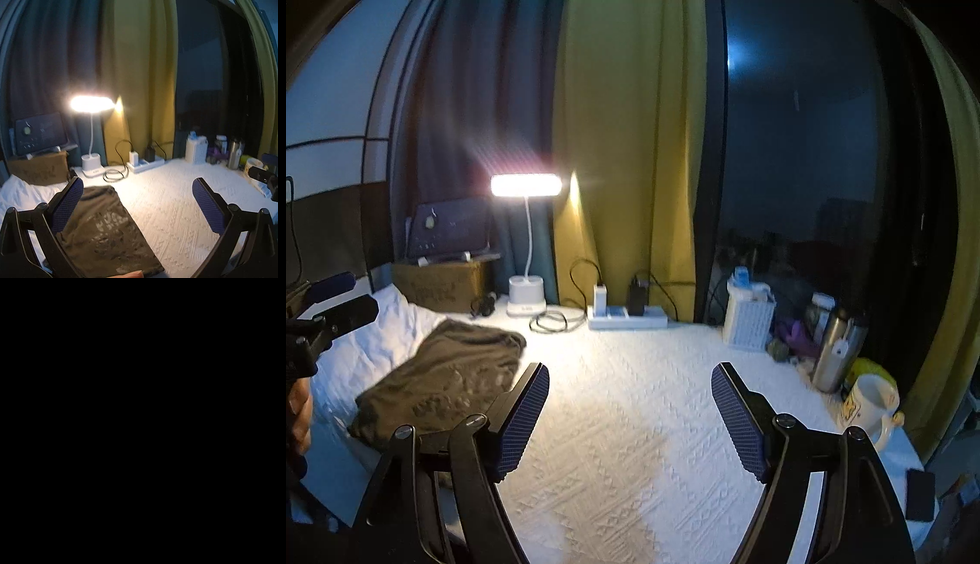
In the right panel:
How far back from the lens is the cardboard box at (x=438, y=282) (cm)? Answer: 54.7 cm
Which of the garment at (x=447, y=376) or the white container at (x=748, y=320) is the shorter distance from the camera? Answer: The garment
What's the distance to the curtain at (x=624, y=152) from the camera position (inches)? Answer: 20.1 in
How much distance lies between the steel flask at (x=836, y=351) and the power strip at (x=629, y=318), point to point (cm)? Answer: 44.5 cm
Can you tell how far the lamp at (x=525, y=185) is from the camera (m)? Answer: 0.513 m
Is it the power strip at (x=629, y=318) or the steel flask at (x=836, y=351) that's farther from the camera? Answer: The power strip
